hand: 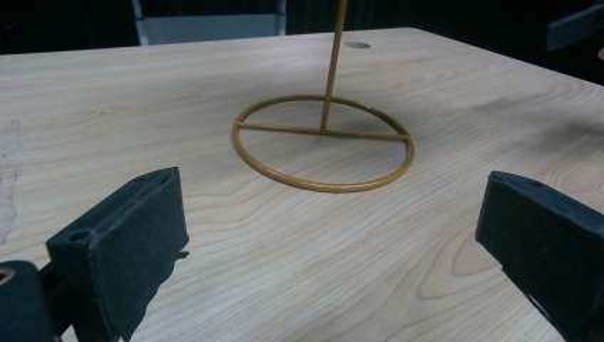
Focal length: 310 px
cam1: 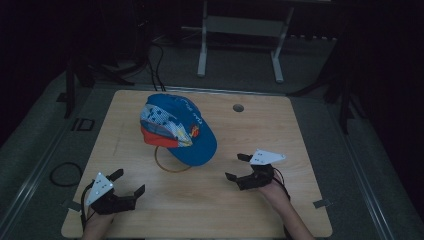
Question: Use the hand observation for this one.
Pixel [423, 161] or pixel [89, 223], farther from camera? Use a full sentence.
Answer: Between pixel [423, 161] and pixel [89, 223], the one lying at greater depth is pixel [423, 161].

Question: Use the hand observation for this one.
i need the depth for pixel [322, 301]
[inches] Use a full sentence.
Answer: The estimated depth of pixel [322, 301] from the camera is 5.9 inches.

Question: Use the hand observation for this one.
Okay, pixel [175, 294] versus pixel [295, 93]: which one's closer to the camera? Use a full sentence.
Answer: The nearer to the camera, of pixel [175, 294] and pixel [295, 93], is pixel [175, 294].

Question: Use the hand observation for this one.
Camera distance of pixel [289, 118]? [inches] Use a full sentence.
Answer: Relative to the camera, pixel [289, 118] sits at a depth of 11.8 inches.

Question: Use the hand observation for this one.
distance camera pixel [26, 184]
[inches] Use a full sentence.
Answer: The photo places pixel [26, 184] at a depth of 7.8 inches.

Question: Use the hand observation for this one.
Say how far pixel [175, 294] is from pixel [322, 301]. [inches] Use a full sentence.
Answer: distance from pixel [175, 294] to pixel [322, 301] is roughly 2.8 inches

